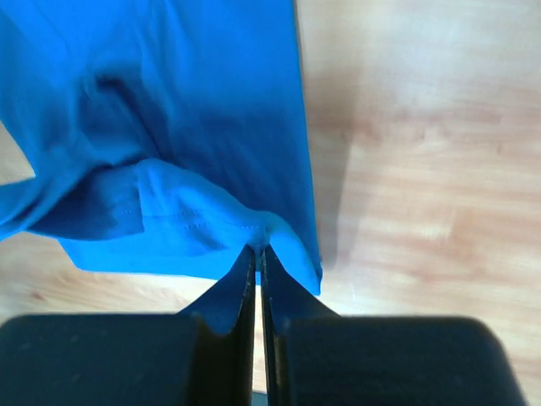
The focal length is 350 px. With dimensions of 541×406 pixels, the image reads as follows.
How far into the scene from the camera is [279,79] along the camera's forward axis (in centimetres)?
19.3

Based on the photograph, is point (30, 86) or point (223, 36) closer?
point (223, 36)

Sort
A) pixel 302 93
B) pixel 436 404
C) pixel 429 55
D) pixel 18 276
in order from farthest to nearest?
pixel 18 276, pixel 302 93, pixel 429 55, pixel 436 404

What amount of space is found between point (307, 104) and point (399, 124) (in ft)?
0.175

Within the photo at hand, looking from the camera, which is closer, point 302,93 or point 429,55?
point 429,55

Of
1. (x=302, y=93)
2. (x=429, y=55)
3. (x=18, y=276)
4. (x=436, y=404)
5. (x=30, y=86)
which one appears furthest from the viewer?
(x=18, y=276)

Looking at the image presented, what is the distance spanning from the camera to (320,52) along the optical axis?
185mm

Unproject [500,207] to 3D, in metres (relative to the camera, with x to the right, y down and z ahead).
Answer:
(0.143, 0.003, 0.219)

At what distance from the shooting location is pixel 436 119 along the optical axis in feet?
0.636

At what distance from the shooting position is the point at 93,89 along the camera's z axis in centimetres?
21.1

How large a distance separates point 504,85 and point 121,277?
34.8 centimetres

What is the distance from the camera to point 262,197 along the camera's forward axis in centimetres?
23.8

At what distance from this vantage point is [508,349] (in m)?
0.299

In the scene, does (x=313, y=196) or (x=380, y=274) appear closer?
(x=313, y=196)

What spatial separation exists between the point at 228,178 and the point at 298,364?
0.206 m

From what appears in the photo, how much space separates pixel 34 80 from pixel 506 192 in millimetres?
307

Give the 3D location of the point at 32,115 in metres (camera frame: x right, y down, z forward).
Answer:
(-0.168, -0.061, 0.239)

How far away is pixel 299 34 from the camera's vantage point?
0.595ft

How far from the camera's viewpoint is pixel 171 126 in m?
0.219

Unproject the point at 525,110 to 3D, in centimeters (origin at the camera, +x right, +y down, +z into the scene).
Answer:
(13.2, -4.8, 18.2)

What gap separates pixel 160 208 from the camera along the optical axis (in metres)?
0.222

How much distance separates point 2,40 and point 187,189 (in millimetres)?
149

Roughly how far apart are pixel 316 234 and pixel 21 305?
1.349 feet
